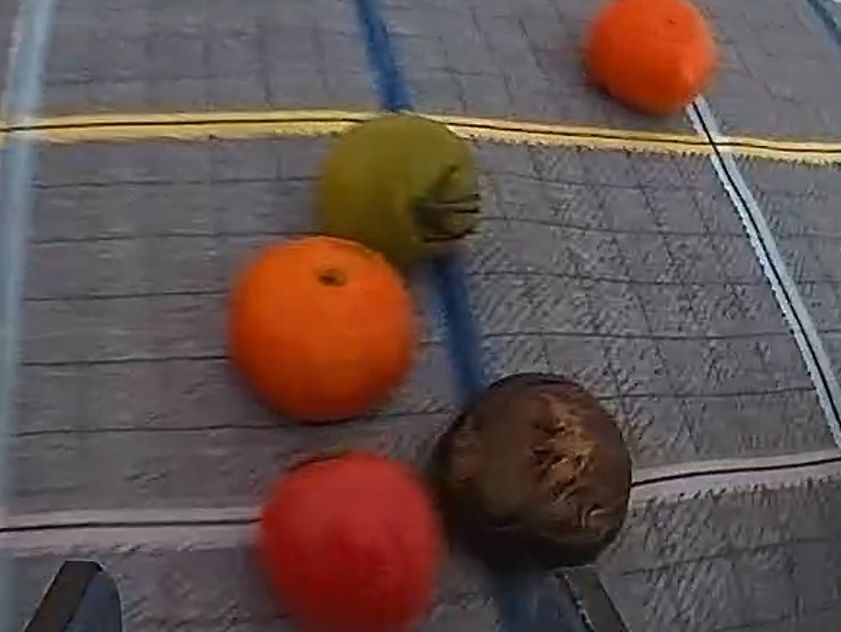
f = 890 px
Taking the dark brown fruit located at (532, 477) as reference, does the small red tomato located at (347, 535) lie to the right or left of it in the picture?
left

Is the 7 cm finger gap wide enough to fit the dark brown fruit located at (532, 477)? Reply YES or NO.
YES

